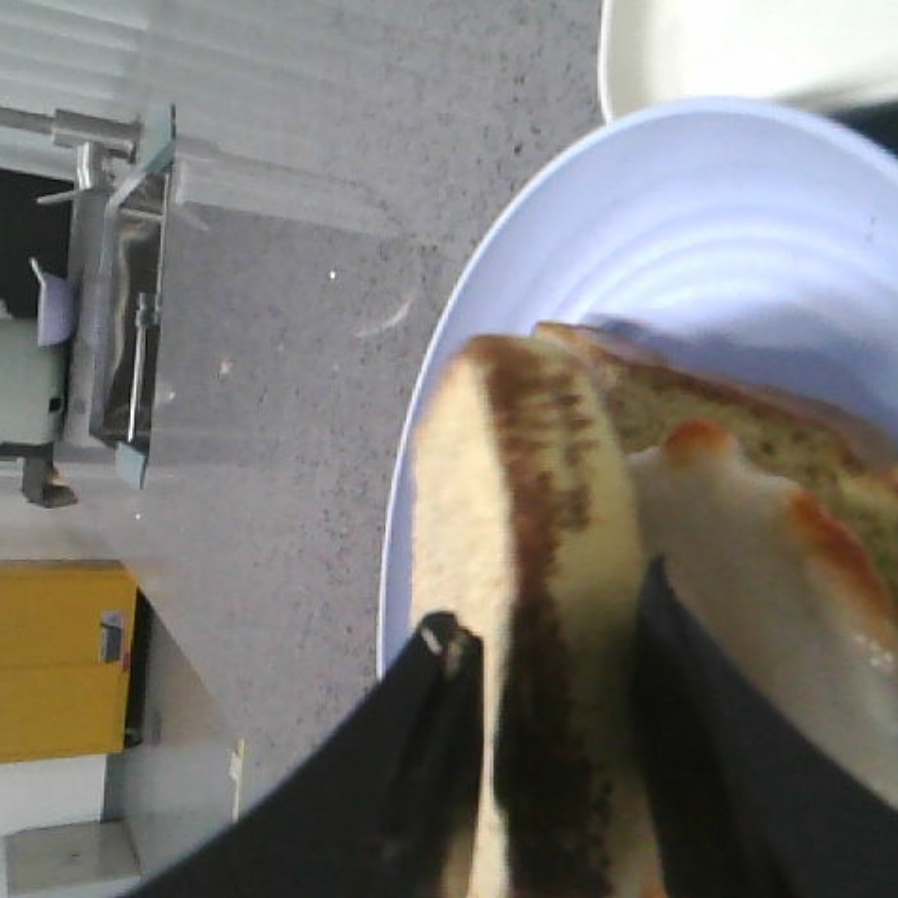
### By how much, and which way, is the egg located at x=768, y=577 off to the side of the gripper in centimetres?
About 3.1cm right, I think.

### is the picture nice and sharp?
no, it's a bit blurry and grainy, especially up close near the gripper.

### Given the gripper's current pointing direction, how far ahead of the fingertips is the egg located at x=768, y=577 in centimetres?
Approx. 2.3cm.

### How big is the gap between the gripper tips and the bread located at x=503, y=483 in centimetres?
approx 2.5cm

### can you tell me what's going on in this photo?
a dark gripper is holding a slice of bread over a pale purple plate with more food on it, on a speckled grey counter with a sink in the background.

